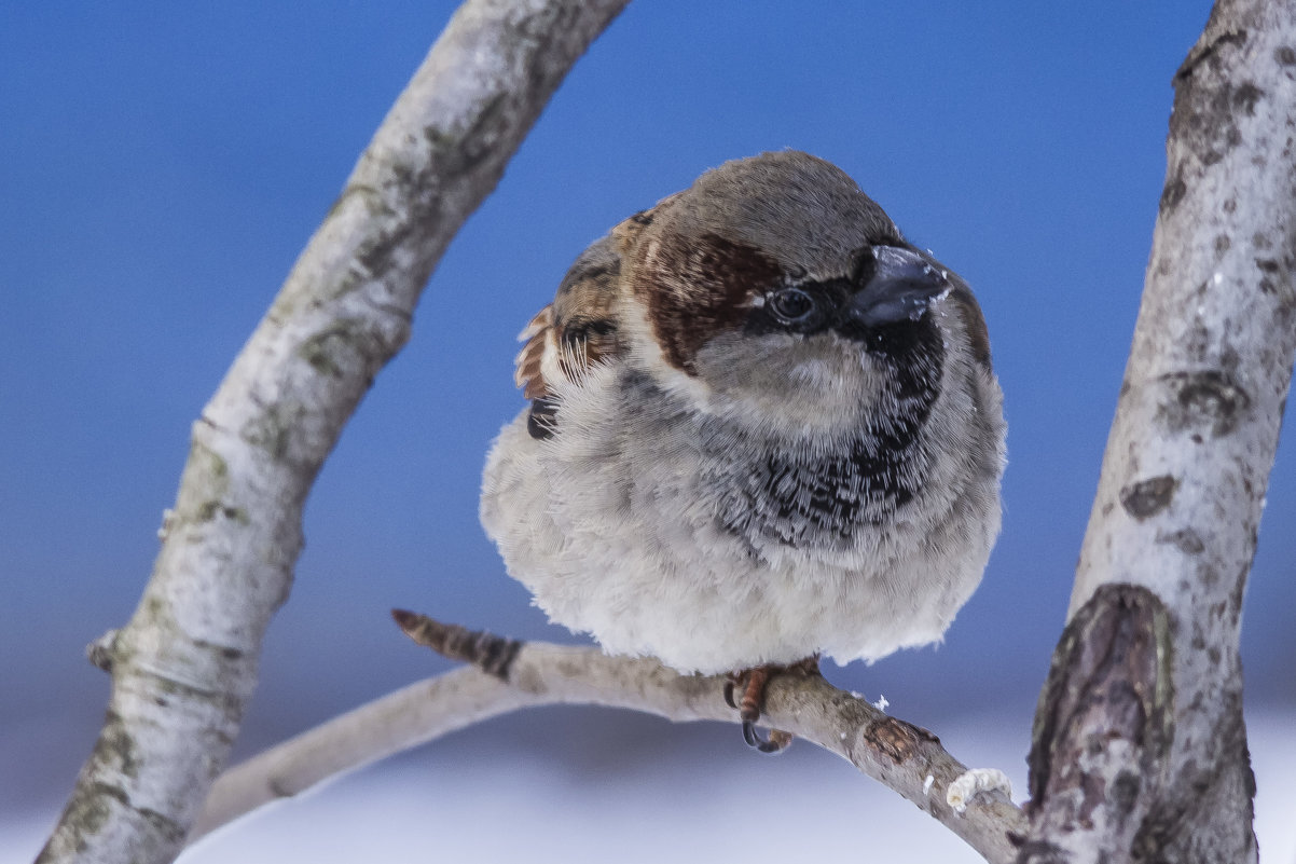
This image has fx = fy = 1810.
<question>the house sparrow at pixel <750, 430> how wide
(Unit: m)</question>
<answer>0.082</answer>
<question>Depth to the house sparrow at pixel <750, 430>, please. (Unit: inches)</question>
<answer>11.5</answer>
